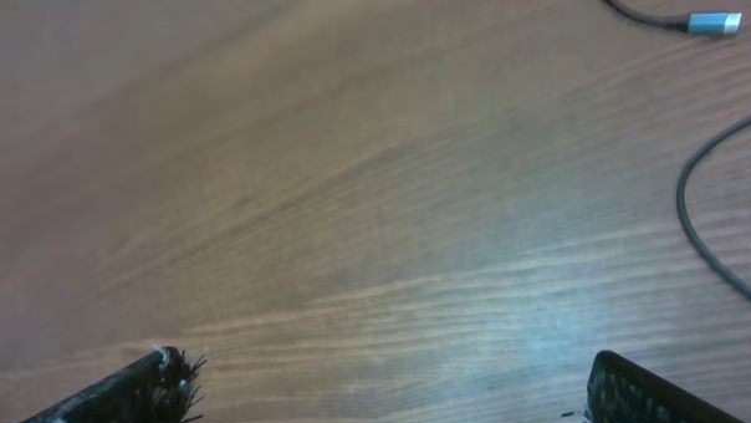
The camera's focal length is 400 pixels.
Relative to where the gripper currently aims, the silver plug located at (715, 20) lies 216 millimetres right and 83 millimetres up.
